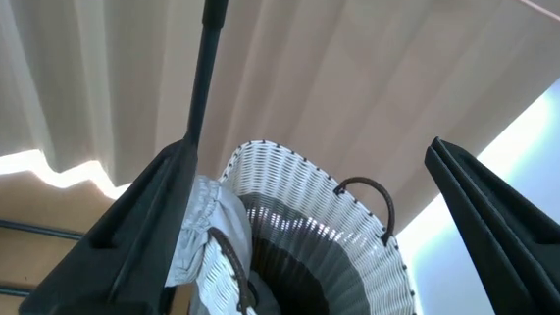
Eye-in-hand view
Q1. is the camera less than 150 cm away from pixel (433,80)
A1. Yes

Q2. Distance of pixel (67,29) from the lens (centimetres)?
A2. About 67.7 cm from the camera.

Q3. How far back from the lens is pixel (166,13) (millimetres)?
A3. Around 656 mm.

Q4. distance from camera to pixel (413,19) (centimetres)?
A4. I'd estimate 70.2 cm.

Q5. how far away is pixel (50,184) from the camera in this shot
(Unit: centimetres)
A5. Close to 90.3 cm.

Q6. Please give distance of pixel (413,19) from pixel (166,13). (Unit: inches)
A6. About 20.7 in apart.

